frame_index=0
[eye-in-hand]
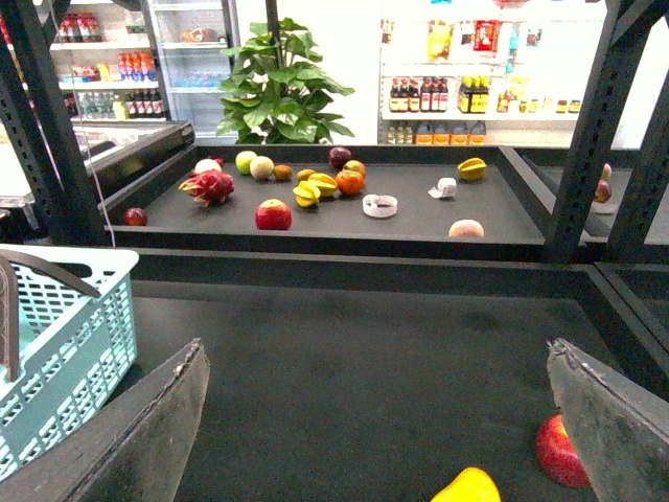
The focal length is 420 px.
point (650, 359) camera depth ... 60.6 cm
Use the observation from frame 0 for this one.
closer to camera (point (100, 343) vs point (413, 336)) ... point (100, 343)
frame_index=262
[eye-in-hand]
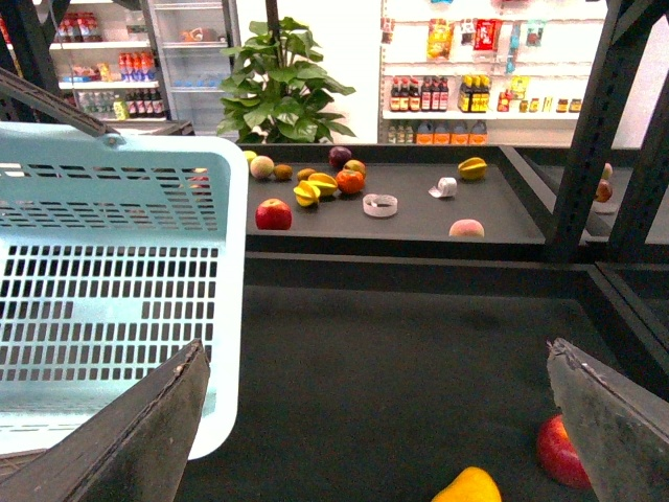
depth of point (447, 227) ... 106.6 cm
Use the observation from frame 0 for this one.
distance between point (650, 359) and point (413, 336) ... 34.9 cm
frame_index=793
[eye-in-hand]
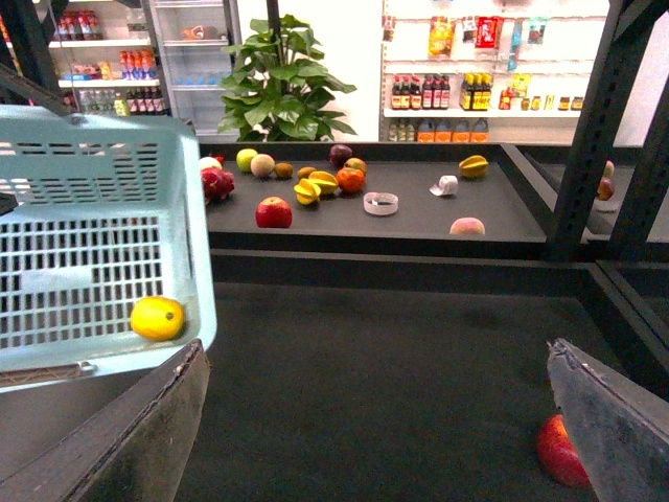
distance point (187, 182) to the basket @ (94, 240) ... 22.4 cm
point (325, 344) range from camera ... 71.1 cm
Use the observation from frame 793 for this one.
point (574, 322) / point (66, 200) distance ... 83.8 cm
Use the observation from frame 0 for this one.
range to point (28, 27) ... 75.7 cm
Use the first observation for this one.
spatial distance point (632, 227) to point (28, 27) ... 119.1 cm
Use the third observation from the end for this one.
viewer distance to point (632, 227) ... 79.2 cm
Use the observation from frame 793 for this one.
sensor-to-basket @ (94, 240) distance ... 58.4 cm
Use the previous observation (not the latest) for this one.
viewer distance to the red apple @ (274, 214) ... 102.3 cm
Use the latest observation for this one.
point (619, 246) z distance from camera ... 82.6 cm
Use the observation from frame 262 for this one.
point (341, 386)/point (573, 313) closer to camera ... point (341, 386)
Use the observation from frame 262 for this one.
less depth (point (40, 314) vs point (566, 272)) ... point (40, 314)
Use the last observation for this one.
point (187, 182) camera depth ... 45.9 cm
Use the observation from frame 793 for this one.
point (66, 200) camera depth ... 56.3 cm
